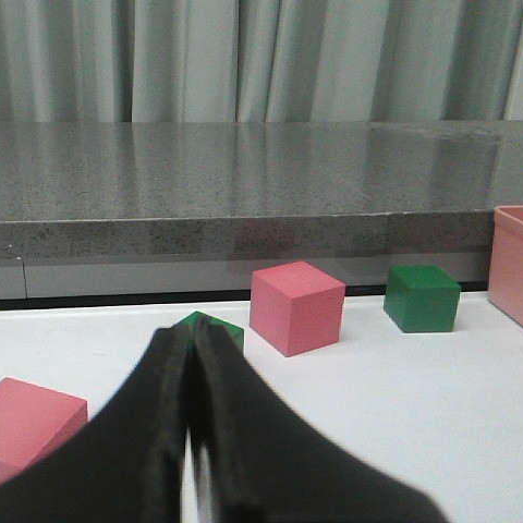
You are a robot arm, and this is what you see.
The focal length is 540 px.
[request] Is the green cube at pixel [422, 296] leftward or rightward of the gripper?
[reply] Right!
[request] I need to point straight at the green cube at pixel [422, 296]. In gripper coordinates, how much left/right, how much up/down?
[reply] Right: 21.6 cm; down: 14.8 cm.
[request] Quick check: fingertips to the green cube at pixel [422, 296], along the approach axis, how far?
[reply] Roughly 34.0 cm.
